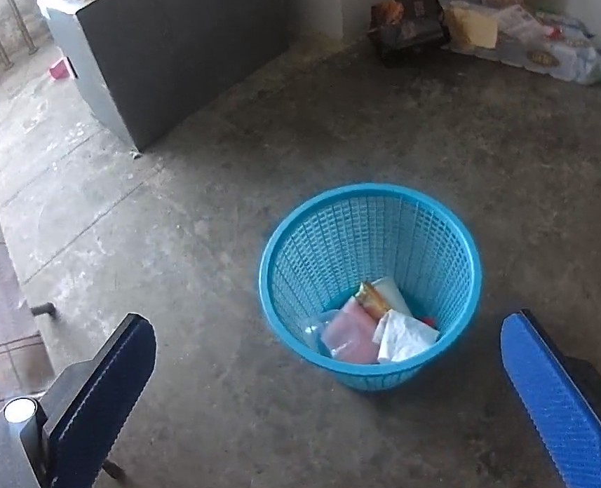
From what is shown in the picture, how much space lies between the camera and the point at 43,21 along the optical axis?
1605mm

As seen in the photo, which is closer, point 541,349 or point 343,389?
point 541,349

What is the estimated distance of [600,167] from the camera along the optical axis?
0.74 m

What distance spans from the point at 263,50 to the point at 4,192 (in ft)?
2.76

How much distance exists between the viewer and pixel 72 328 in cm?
72.3

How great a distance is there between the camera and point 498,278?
65.4cm

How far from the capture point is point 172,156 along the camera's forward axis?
0.96m

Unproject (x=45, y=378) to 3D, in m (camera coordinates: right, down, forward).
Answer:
(-0.134, 0.073, 0.190)

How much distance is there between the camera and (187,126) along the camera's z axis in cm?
101.5

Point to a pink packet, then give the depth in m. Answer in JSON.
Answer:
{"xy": [350, 336], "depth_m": 0.582}

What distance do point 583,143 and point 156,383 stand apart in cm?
97.8

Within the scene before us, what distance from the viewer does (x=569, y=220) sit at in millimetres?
691

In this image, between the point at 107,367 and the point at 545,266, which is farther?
the point at 545,266

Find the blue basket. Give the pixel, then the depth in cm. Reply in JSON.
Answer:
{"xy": [369, 280], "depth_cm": 65.7}

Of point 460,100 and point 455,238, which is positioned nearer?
point 455,238

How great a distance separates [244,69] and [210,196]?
43.0cm

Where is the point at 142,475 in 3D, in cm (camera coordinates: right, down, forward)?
(-24.3, 35.3, 55.6)

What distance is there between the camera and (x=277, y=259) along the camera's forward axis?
1.677 feet

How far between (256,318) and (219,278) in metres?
0.11
